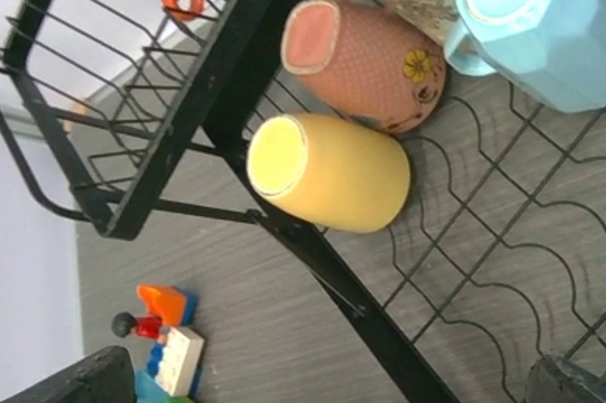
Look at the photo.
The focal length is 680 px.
Input: If you're looking at the light blue cup at (555,30) in the image and want to look at the yellow cup at (329,167) next, which way do you shift your gaze, left or right?
Output: left
Input: Would a line sliding down from the top of the photo reach the yellow cup at (329,167) before the light blue cup at (555,30)?
Output: no
Input: If a gripper meant to grasp the rightmost of the light blue cup at (555,30) or the yellow cup at (329,167) in the image slipped onto the other one, which did it end up grasping?
Output: the yellow cup
Input: Looking from the bottom of the picture upward, is the yellow cup at (329,167) seen later than the light blue cup at (555,30)?
Output: no
